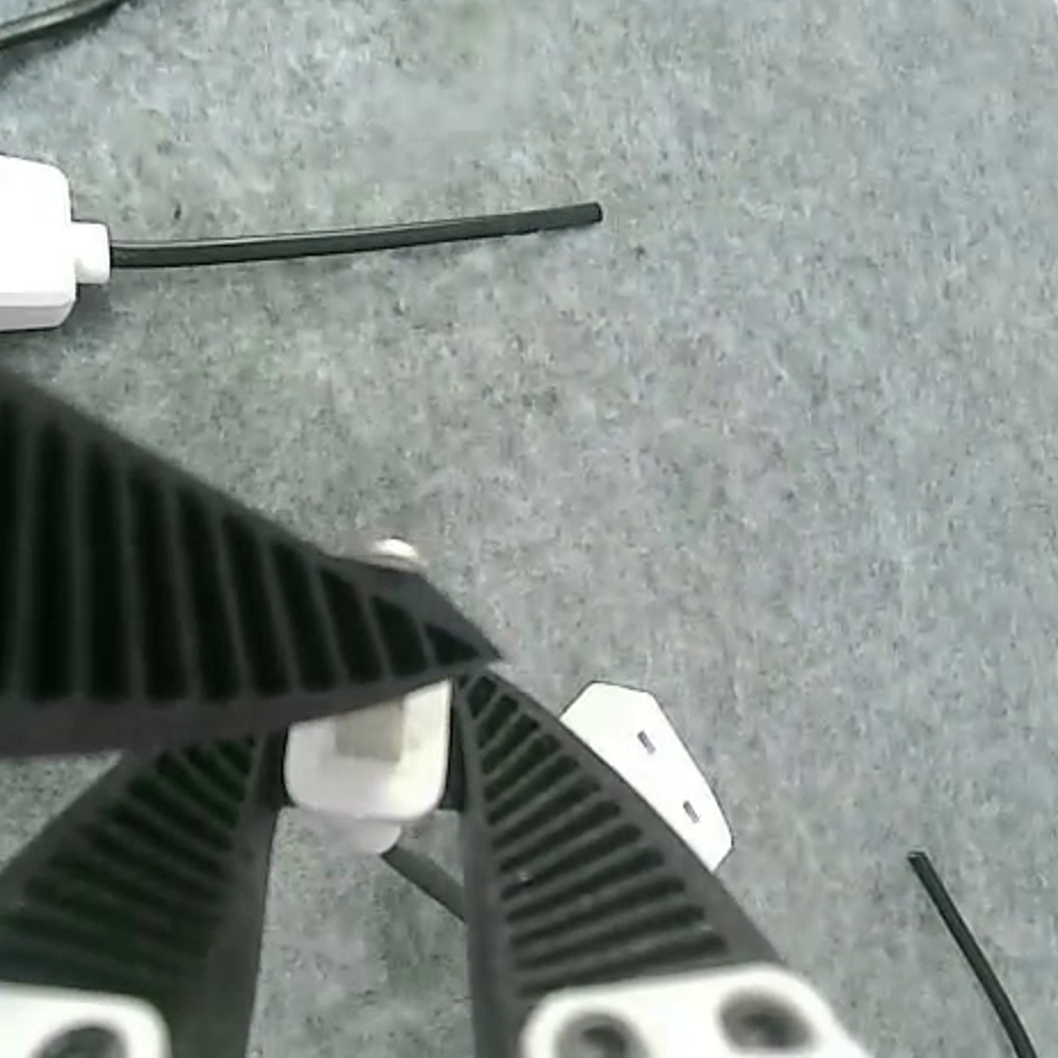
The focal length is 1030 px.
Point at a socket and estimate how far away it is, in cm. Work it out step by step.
Position in the image: (652, 764)
Edge pixels: (586, 686), (729, 830)
Size in the image = sqrt((729 - 586)^2 + (830 - 686)^2) = 203 px
Actual size ≈ 4.8 cm
Depth = focal length * actual size / size in the image = 1030 * 4.8 / 203 = 24.4 cm
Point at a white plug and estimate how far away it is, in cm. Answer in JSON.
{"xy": [364, 778], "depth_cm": 10.4}
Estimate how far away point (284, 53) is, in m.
0.242
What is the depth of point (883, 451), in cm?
31.2
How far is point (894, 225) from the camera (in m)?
0.328
